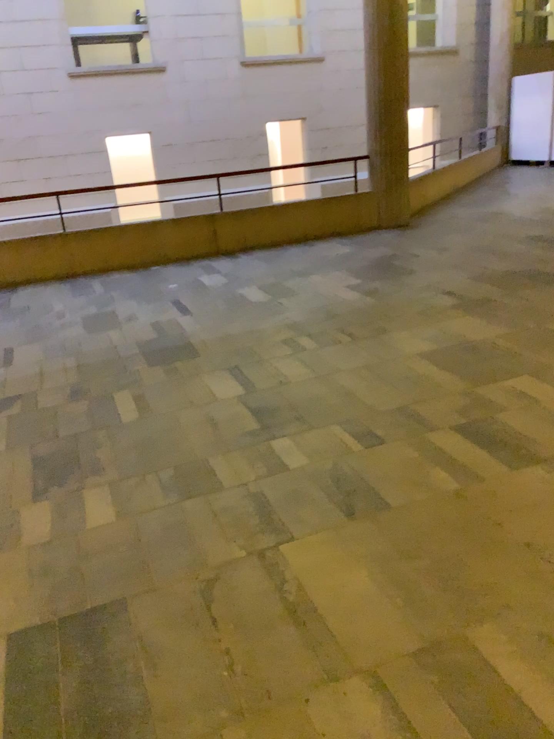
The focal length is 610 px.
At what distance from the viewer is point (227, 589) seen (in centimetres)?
201

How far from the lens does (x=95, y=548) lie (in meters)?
2.28

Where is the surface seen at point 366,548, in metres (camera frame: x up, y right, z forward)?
(-0.65, 0.32, 2.14)

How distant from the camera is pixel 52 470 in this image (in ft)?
9.36

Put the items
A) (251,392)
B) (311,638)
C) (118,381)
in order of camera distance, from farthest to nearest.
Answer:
(118,381) > (251,392) > (311,638)

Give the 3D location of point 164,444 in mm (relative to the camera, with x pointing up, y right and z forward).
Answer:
(-409, -547, 3008)

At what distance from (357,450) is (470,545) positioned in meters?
0.78

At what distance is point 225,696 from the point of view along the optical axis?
1634 mm

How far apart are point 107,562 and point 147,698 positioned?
63 centimetres

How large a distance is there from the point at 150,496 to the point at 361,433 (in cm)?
103

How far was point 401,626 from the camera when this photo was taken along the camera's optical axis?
179cm

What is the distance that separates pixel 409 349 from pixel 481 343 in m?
0.47

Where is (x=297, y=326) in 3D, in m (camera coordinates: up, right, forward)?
(0.26, 0.16, 4.60)

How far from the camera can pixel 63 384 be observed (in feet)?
12.7

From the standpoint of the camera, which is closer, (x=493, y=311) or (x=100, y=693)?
(x=100, y=693)

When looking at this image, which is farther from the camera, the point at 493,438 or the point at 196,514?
the point at 493,438

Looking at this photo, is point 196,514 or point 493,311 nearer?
point 196,514

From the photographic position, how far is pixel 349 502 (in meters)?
2.42

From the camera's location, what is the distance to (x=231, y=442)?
2.98m

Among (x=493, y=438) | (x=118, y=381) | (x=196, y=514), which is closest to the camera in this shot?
(x=196, y=514)

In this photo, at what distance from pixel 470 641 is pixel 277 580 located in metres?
0.62

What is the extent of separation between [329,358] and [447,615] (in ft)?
7.39

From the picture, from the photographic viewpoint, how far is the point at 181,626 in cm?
187
